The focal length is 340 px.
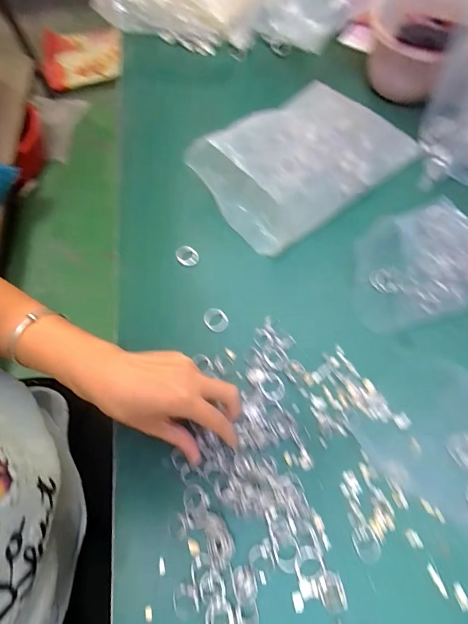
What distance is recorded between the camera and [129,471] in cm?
31.2

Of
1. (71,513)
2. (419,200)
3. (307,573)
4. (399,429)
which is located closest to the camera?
(307,573)

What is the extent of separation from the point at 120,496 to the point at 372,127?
1.711ft

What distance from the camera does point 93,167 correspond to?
4.413ft

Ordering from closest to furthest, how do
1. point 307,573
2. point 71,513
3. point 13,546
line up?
point 13,546 < point 307,573 < point 71,513

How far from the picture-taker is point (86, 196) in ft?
4.004

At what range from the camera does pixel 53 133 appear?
1477 mm

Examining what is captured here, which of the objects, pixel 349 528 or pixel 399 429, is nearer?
pixel 349 528

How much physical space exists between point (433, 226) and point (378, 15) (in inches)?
11.90

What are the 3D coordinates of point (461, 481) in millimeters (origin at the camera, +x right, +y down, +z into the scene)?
(205, 153, 305)

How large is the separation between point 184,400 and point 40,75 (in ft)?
6.088

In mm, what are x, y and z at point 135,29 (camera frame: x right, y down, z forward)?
(-172, -493, 588)

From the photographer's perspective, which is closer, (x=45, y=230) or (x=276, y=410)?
(x=276, y=410)

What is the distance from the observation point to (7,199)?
1.092 meters

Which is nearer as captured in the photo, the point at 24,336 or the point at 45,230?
the point at 24,336

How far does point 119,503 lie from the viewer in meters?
0.299

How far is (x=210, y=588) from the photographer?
10.72 inches

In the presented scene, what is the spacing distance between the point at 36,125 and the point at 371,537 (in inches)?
72.04

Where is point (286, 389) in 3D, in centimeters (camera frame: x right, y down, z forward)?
(5.3, 7.9, 34.2)

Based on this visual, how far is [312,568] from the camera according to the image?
28.0cm

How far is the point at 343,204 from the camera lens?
0.425 m

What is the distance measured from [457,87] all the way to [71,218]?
1122 millimetres
